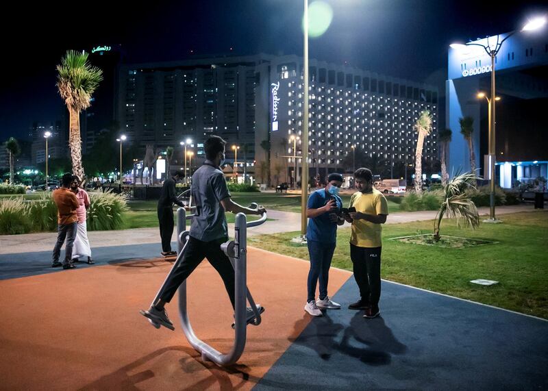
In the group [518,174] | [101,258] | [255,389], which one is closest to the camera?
[255,389]

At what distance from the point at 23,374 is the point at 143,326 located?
1461mm

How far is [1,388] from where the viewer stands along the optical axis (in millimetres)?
3592

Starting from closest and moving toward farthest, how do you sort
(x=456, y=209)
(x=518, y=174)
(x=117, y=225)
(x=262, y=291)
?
(x=262, y=291) → (x=456, y=209) → (x=117, y=225) → (x=518, y=174)

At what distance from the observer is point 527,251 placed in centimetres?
1063

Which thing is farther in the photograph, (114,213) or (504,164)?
(504,164)

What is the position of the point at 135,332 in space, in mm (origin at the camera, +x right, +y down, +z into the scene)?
(-1534, 1523, 4965)

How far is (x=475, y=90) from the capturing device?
54844mm

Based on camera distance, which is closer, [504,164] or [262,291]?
[262,291]

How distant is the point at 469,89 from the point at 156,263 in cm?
5486

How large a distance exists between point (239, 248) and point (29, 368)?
2.17 metres

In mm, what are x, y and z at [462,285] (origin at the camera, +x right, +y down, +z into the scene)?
(3073, 1467, 7301)

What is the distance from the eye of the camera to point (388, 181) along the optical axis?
6212cm

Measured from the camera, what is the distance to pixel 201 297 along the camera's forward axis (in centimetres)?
638

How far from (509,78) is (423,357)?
2515 inches

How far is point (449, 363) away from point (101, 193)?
583 inches

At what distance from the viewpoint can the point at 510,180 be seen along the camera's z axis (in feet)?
194

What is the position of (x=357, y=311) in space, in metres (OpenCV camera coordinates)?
(1.09, 1.51, 5.80)

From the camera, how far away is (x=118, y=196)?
659 inches

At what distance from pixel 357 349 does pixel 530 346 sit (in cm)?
177

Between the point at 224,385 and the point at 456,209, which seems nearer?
the point at 224,385

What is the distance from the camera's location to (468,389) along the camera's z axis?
3.62m

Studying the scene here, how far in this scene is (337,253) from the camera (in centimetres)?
1048
